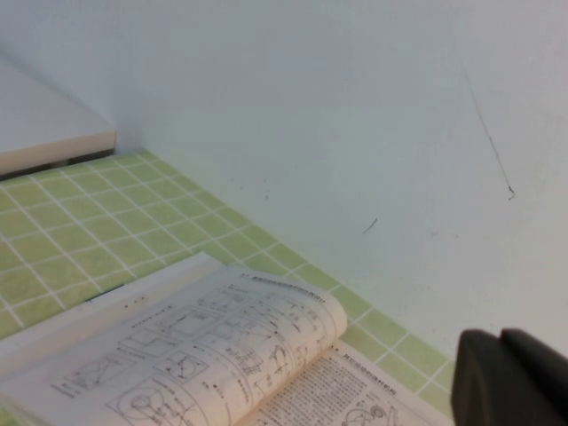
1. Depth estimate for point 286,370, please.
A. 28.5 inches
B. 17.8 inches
B
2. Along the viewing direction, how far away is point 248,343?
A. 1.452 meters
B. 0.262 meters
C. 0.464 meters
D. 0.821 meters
C
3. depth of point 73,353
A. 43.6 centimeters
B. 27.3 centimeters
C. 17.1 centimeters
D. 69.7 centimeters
A
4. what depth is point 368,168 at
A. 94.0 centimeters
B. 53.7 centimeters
B
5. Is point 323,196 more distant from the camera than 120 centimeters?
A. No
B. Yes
A
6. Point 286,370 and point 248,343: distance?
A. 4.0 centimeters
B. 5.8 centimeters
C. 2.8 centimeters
A
